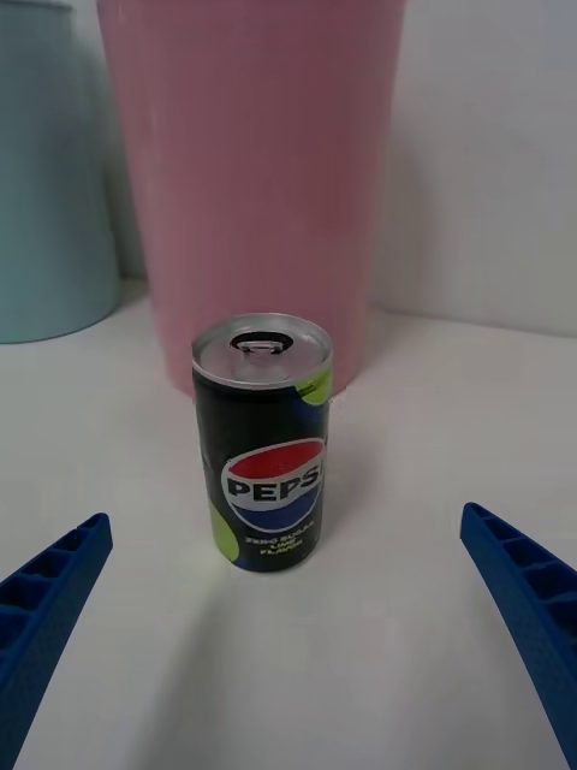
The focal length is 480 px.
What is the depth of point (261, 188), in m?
0.234
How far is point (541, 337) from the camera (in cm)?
39.5
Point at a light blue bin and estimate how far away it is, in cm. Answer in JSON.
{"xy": [57, 253], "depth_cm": 36.3}
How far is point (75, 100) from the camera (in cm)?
34.3
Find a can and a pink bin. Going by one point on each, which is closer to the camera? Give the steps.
Can: at (261, 400), depth ≈ 15.8 cm
Pink bin: at (247, 157), depth ≈ 22.5 cm
Comparison: 15.8 < 22.5
Closer: can
